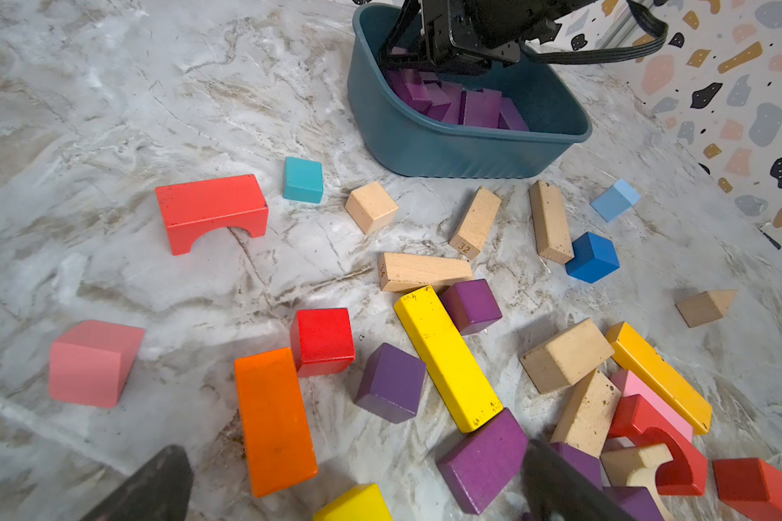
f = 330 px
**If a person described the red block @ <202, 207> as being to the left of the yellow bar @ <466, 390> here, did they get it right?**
yes

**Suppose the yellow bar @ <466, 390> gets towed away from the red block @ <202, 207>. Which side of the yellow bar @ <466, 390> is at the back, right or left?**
left

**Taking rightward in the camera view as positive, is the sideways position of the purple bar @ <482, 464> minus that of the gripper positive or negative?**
positive

